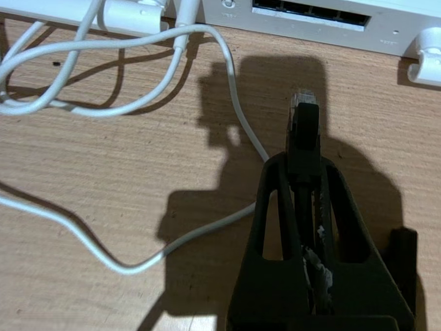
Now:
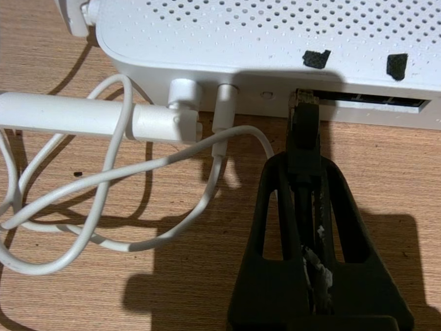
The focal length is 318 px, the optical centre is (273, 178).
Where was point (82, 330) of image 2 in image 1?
[58, 192]
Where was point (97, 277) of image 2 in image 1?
[71, 151]
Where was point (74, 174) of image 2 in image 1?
[53, 63]
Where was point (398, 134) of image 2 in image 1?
[347, 54]
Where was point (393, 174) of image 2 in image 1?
[339, 87]
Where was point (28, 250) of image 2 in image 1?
[11, 125]
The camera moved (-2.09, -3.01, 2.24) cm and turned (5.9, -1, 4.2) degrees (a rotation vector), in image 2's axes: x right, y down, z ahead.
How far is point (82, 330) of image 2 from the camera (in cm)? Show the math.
In image 1: (58, 192)
Lens distortion: small
Without the rotation = (58, 192) rotated by (-5.9, 1, -4.2) degrees = (66, 240)
Disparity in y = 240 - 330 = -90 px
Pixels from centre = 240 - 178 = 62 px
Depth = (focal length * move down - pixels from centre * move ahead) / disparity = (318 * (-3.01) - 62 * 2.24) / (-90) = (-957.18 - 138.88) / (-90) = -1096.06 / (-90) = 12.2 cm
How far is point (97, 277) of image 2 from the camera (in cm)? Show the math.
In image 1: (71, 151)
Lens distortion: small
Without the rotation = (71, 151) rotated by (-5.9, 1, -4.2) degrees = (79, 198)
Disparity in y = 198 - 277 = -79 px
Pixels from centre = 198 - 178 = 20 px
Depth = (focal length * move down - pixels from centre * move ahead) / disparity = (318 * (-3.01) - 20 * 2.24) / (-79) = (-957.18 - 44.8) / (-79) = -1001.98 / (-79) = 12.7 cm
